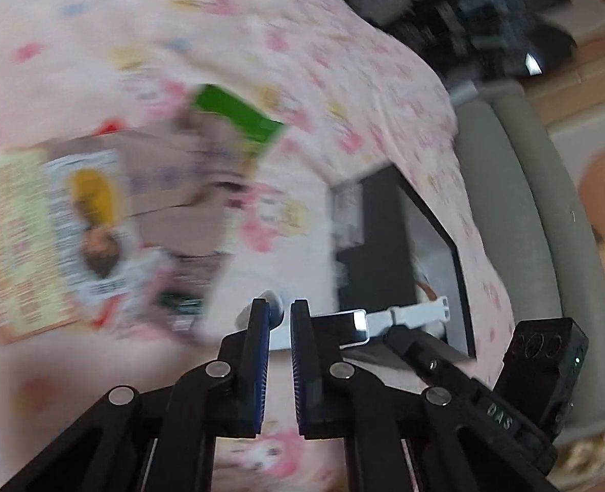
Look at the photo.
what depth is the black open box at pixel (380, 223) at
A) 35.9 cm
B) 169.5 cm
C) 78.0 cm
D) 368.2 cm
A
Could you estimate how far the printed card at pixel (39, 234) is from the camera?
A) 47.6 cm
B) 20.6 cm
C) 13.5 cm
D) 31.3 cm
C
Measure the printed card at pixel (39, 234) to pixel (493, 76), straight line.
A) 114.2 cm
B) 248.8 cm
B
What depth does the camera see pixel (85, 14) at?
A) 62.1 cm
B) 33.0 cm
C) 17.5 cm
C
